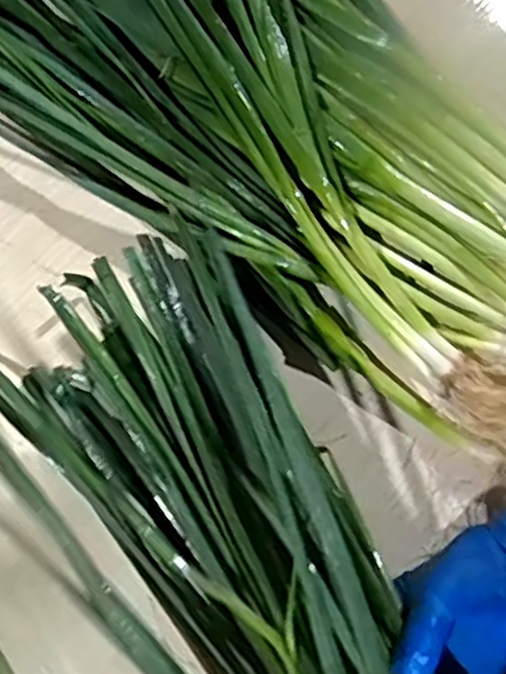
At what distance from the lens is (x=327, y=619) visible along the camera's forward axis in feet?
1.295

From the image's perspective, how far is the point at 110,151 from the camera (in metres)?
0.538

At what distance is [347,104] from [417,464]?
271 millimetres

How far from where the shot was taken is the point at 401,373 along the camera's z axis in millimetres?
541

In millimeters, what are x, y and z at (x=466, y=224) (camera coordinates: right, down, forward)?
(157, -83, 535)

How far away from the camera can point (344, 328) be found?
54.6 cm

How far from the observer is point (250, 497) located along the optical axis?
42.4 cm

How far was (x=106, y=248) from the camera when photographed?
0.559 meters

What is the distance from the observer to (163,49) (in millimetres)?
560

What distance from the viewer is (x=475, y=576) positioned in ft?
1.399

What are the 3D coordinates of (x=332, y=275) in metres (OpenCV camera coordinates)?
(0.057, -0.046, 0.530)

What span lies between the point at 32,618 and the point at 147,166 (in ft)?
0.999

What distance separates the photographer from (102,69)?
55.2cm

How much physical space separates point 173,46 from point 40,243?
0.588 feet

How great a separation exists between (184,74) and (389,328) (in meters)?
0.249

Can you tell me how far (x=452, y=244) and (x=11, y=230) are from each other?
0.327 meters

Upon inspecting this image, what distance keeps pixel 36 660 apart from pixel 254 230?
1.000 feet

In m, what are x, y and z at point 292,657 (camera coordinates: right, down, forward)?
(0.021, 0.152, 0.391)
